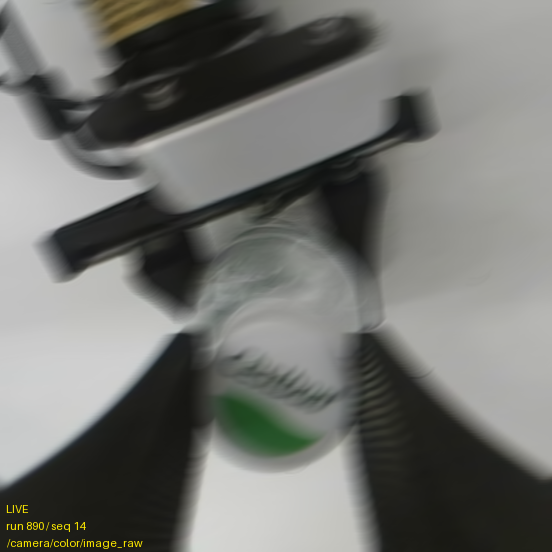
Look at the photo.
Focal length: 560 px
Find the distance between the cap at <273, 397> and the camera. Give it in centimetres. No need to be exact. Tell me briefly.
Estimated at 11cm.
